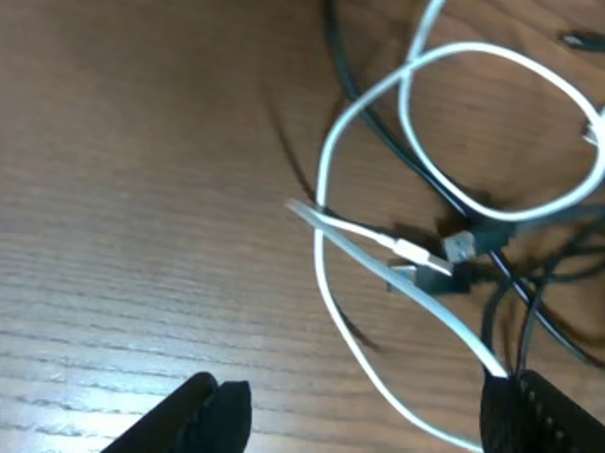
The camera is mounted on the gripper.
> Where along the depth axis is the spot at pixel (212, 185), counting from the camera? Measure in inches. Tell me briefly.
Around 8.7 inches.
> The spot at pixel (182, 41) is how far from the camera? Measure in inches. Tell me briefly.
Around 8.4 inches.
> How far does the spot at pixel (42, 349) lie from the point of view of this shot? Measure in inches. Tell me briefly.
8.3 inches or so.
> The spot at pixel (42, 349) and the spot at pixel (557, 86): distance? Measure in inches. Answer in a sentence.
I get 10.0 inches.
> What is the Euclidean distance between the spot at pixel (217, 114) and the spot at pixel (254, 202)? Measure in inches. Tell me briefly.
Estimated: 1.5 inches.
